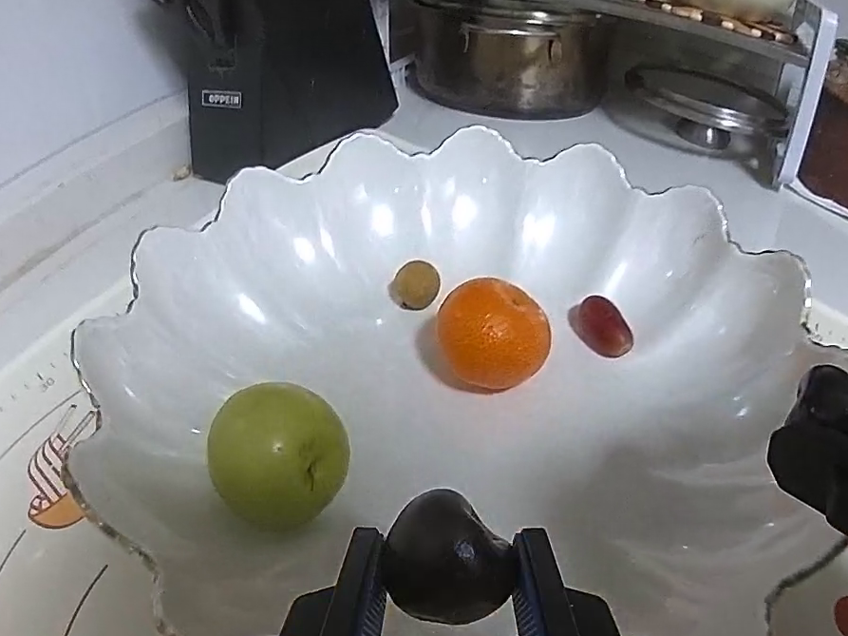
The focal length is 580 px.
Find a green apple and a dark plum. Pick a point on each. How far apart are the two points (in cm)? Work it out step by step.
Green apple: at (277, 455), depth ~ 17.6 cm
Dark plum: at (451, 560), depth ~ 10.7 cm
Difference in the image plane ~ 5.5 cm
Depth difference = 17.6 - 10.7 = 6.9 cm
Total distance = sqrt(difference in the image plane**2 + depth difference**2) = sqrt(5.5**2 + 6.9**2) = 8.8 cm
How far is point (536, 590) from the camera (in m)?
0.098
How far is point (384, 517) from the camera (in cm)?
20.7
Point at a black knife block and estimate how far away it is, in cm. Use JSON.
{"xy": [285, 28], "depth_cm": 32.1}
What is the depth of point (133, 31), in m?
0.327
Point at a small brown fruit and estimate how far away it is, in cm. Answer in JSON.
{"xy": [415, 284], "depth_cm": 27.4}
